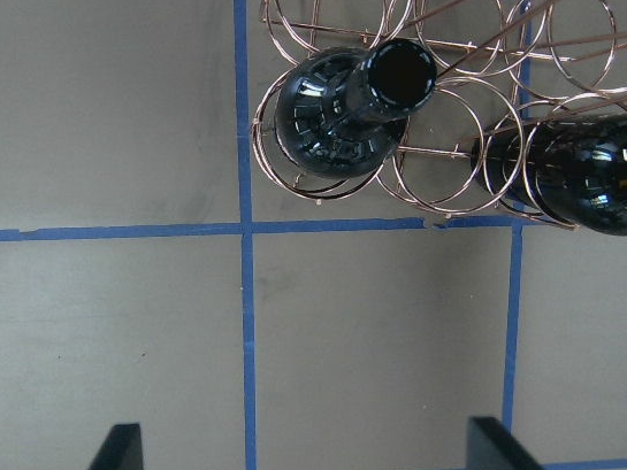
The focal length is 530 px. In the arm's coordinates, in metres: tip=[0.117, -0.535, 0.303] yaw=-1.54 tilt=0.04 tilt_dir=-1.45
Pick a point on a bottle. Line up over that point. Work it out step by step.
Bottle: at (346, 102)
Going straight down, the gripper lands at: (262, 272)
Offset right in the picture ~ 0.031 m
Offset up in the picture ~ 0.110 m
Picture right, in the arm's axes = (cos(yaw), sin(yaw)) = (cos(-1.54), sin(-1.54)) = (0.031, -1.000)
Picture up, in the arm's axes = (-sin(yaw), cos(yaw)) = (1.000, 0.031)
Move = offset right * picture right + offset up * picture up = 0.031 * (0.031, -1.000) + 0.110 * (1.000, 0.031) = (0.111, -0.028) m
Target = tip + move = (0.117, -0.535) + (0.111, -0.028) = (0.228, -0.563) m
Length of the move = sqrt(0.111**2 + (-0.028)**2) = 0.114 m
Already lined up (within 0.02 m)? 0.114 >= 0.02, so no
